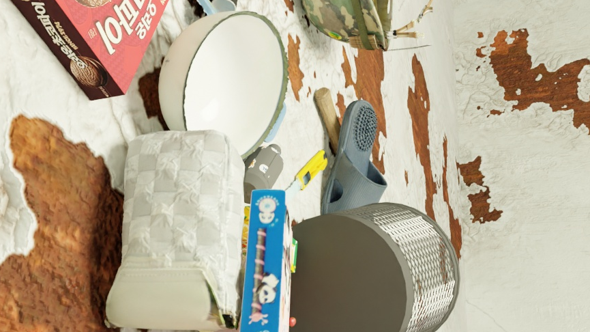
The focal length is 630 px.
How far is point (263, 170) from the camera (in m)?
0.76
